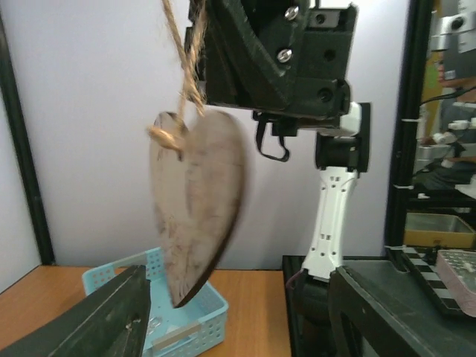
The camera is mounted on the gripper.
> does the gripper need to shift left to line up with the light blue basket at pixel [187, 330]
Yep
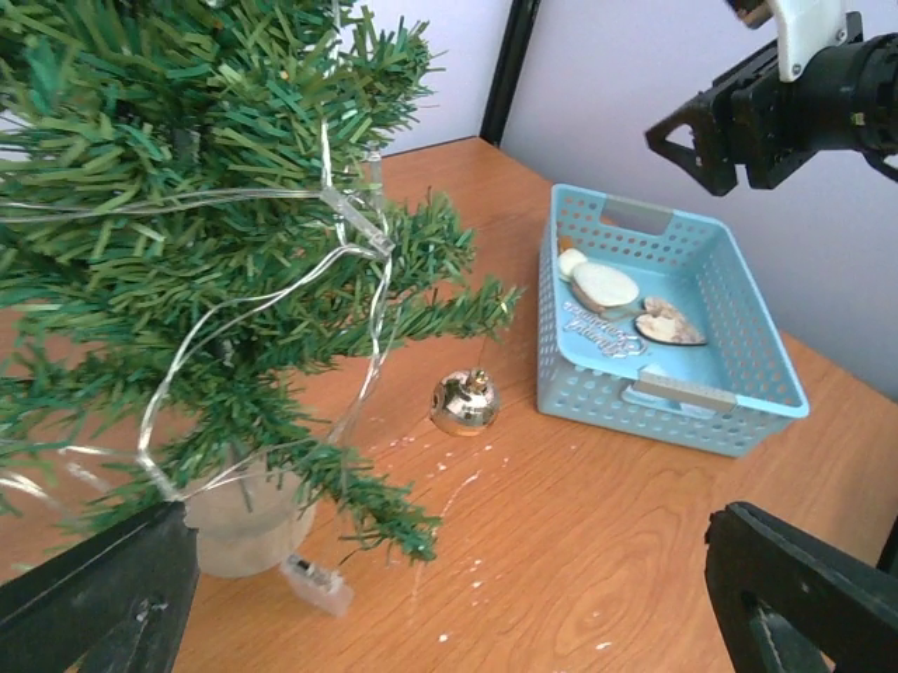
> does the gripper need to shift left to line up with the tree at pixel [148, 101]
Yep
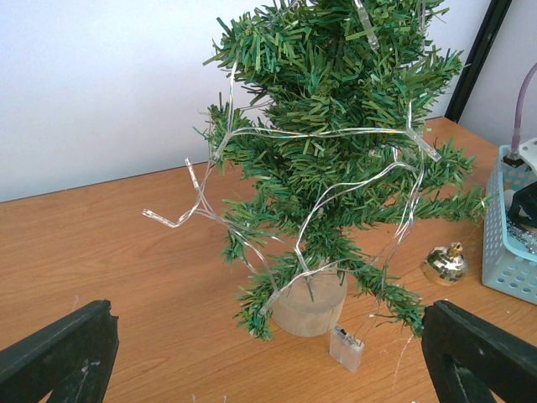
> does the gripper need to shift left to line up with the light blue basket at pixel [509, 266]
Nope
